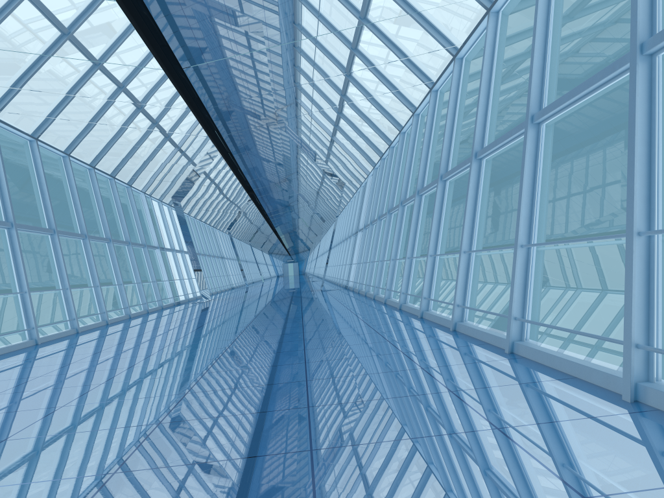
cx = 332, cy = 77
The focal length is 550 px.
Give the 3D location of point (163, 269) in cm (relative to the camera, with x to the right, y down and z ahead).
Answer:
(-673, 766, 2197)

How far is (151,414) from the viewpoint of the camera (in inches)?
157

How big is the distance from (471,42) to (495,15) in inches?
47.5

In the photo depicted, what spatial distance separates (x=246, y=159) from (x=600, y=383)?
1076cm

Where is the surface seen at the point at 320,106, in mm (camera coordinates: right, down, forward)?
(-241, 578, 11044)

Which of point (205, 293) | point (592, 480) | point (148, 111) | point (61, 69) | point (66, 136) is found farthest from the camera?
point (205, 293)

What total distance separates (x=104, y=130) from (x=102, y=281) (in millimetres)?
21377

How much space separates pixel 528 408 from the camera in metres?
3.30

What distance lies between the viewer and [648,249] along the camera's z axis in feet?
11.7

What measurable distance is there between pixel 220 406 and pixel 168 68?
465cm

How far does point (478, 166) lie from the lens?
7749 mm

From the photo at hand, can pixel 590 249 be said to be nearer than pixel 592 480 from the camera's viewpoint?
No

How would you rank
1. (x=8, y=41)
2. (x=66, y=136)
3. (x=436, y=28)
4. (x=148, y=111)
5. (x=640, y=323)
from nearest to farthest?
1. (x=640, y=323)
2. (x=8, y=41)
3. (x=436, y=28)
4. (x=148, y=111)
5. (x=66, y=136)

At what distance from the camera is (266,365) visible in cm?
566

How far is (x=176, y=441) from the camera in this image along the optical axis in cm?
325

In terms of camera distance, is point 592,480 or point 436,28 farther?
point 436,28

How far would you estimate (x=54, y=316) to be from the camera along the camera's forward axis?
27366 mm

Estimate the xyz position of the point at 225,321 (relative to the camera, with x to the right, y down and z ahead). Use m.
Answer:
(-2.24, 5.12, 11.52)

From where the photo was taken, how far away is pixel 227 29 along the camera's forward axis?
660 centimetres

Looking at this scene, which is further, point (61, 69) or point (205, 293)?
point (205, 293)

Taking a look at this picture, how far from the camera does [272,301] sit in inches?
712

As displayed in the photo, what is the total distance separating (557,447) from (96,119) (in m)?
9.85

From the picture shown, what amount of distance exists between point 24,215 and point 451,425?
33582 millimetres
